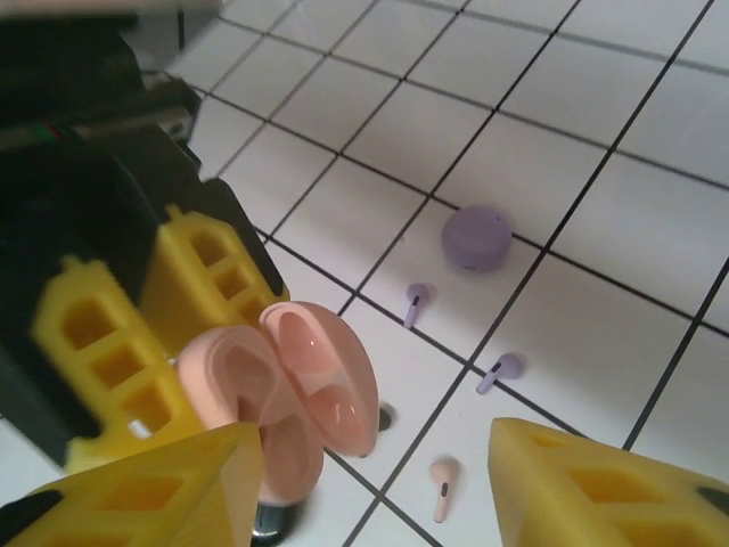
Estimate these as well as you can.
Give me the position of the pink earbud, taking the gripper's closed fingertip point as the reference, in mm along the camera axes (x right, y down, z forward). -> (45, 90, 175)
